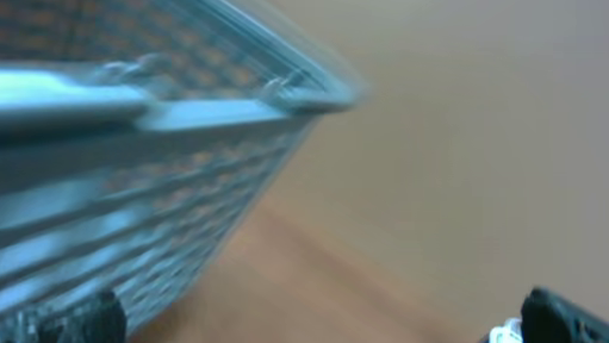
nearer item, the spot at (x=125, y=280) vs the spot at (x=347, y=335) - the spot at (x=125, y=280)
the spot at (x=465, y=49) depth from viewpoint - 55.6 cm
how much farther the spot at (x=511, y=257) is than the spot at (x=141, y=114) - 50.7 cm
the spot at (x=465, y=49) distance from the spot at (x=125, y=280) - 53.3 cm
